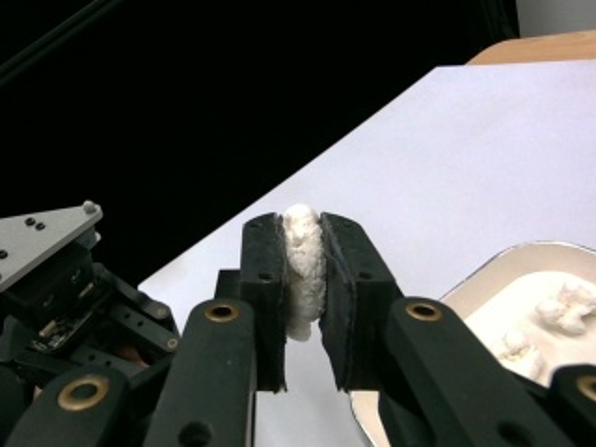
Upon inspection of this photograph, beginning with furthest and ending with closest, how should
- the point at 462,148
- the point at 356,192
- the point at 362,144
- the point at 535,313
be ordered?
the point at 362,144 → the point at 356,192 → the point at 462,148 → the point at 535,313

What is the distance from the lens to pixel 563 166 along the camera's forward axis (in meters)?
0.302

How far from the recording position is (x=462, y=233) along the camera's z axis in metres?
0.300

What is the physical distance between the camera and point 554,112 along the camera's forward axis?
1.174 feet

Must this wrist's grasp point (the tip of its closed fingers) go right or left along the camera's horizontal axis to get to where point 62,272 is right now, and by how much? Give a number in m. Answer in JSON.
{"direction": "left", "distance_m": 0.130}

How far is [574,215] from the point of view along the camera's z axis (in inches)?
10.39

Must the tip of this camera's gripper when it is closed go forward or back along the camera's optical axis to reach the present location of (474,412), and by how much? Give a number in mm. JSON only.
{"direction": "back", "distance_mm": 62}

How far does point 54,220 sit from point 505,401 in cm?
23.9

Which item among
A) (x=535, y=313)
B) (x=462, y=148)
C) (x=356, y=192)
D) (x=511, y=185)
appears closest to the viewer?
(x=535, y=313)

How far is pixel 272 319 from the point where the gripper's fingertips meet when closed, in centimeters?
3.6

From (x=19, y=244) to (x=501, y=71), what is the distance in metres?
0.491

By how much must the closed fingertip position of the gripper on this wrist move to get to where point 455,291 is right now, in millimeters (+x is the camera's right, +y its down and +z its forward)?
(90, 30, 127)

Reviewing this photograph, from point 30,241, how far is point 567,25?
105.1 cm

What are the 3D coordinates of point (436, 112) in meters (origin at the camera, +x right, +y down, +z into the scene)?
(0.156, -0.125, 0.472)

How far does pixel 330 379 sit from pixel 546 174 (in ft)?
0.693

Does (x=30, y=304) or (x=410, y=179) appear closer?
(x=30, y=304)

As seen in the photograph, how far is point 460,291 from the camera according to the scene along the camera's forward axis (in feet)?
0.787

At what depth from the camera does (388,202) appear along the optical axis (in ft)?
1.243

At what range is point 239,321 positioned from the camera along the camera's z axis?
2.67 inches

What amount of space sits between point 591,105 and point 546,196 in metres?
0.111

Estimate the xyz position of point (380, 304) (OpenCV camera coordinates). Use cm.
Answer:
(1.5, 1.5, 7.7)

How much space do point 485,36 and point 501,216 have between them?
905 millimetres

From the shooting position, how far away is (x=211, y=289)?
0.414 metres

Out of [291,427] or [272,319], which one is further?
[291,427]

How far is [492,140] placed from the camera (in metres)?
0.372

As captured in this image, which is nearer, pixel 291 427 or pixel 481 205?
pixel 291 427

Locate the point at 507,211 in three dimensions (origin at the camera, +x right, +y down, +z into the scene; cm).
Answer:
(14.6, -0.8, 29.5)
